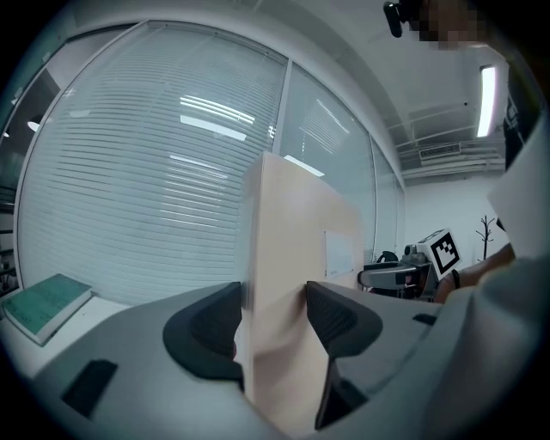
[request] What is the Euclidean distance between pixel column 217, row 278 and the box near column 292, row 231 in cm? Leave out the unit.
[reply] 38.9
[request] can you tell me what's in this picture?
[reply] a fisheye view of a gripper with dark fingers around a pale, flat-sided object, with a green book to the left, glass walls with blinds behind, and a black and white marker cube on the right.
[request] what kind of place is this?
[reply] it looks like an office or lab room with glass partitions and blinds.
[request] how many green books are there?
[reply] just one
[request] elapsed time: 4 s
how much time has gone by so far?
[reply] 4 seconds have gone by.
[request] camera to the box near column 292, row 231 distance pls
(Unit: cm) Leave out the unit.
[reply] 9.9
